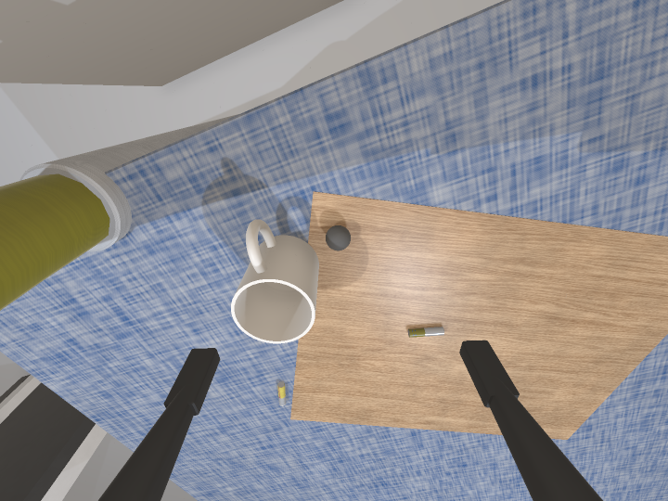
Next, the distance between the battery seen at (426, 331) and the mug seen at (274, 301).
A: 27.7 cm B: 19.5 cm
B
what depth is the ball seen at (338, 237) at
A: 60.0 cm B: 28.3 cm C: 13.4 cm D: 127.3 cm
B
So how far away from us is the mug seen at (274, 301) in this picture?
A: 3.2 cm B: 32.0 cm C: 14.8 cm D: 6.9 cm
B
